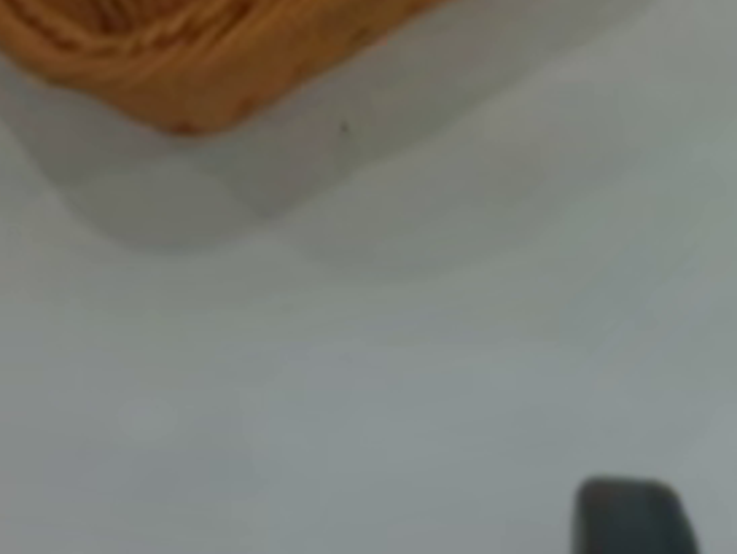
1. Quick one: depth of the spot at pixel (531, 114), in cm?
The depth is 46.6 cm.
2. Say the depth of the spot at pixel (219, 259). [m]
The depth is 0.448 m.
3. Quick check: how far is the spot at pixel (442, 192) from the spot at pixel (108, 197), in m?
Approximately 0.093 m.
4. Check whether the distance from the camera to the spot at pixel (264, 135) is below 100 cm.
yep
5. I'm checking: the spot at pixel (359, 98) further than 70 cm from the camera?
nope
